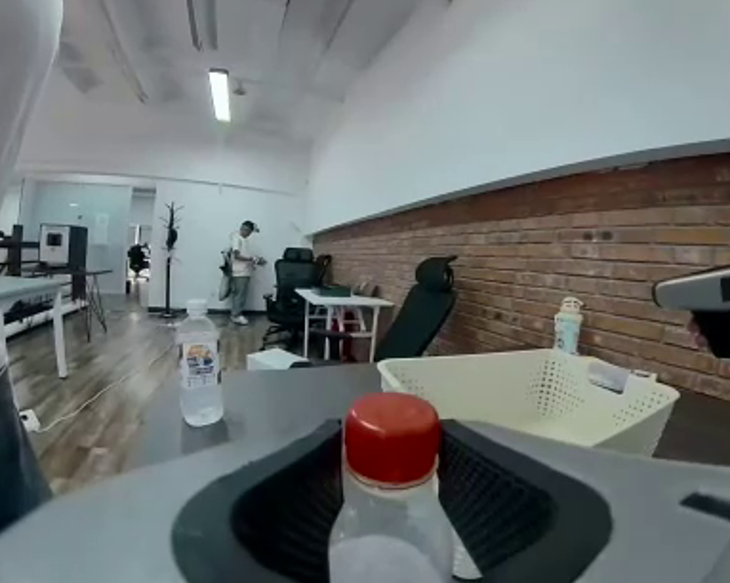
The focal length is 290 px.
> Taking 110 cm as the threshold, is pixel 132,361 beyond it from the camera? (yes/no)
Yes
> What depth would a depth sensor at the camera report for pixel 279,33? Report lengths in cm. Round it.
176
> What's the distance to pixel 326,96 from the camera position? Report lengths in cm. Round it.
327
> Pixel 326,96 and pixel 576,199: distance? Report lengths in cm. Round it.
348
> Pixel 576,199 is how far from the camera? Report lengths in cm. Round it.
88
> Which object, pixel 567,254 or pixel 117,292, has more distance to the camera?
pixel 117,292
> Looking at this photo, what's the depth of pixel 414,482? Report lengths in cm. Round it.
9
